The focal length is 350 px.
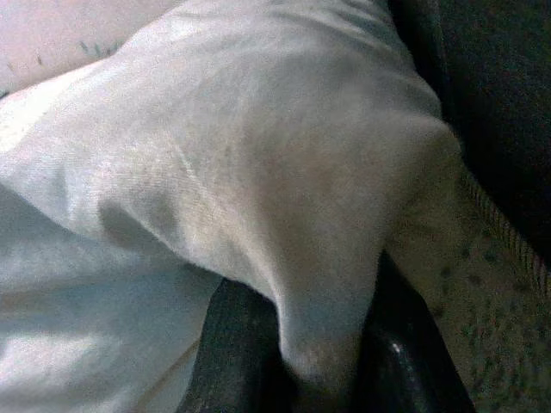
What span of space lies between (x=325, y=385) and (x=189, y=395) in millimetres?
24

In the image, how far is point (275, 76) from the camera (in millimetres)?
68

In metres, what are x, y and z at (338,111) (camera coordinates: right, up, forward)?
(0.011, 0.017, 0.064)

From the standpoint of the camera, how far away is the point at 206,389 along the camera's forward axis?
0.175ft

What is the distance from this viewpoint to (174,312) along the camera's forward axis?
0.08m

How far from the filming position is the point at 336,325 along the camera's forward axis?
0.06 meters

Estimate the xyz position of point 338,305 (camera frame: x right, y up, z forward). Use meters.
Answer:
(0.010, -0.017, 0.059)

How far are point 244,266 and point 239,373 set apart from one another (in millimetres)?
16

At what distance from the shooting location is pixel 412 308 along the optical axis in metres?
0.06

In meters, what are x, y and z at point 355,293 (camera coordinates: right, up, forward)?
(0.013, -0.015, 0.060)

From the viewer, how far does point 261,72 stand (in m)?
0.07

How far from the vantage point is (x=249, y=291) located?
0.204ft

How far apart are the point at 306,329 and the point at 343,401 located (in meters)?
0.02

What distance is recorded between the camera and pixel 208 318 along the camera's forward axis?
6.2 centimetres

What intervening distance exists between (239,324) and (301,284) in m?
0.01

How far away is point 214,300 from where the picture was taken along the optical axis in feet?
0.21
